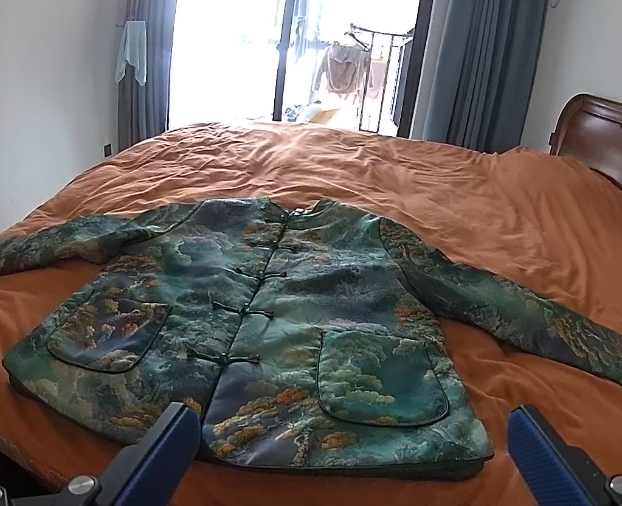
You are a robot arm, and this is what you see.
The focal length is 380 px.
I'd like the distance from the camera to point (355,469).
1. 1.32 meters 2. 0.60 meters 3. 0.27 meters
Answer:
3.
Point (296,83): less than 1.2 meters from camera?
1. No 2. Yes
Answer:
1.
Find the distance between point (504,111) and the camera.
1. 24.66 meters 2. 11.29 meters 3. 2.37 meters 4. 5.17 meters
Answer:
3.
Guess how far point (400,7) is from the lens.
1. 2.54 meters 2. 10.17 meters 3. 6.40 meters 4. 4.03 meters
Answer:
1.
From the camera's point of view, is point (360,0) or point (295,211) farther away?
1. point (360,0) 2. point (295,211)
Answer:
1.
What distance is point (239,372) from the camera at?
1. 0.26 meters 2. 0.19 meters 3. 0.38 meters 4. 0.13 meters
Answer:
3.
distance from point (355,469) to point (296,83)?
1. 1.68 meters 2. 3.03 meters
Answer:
2.
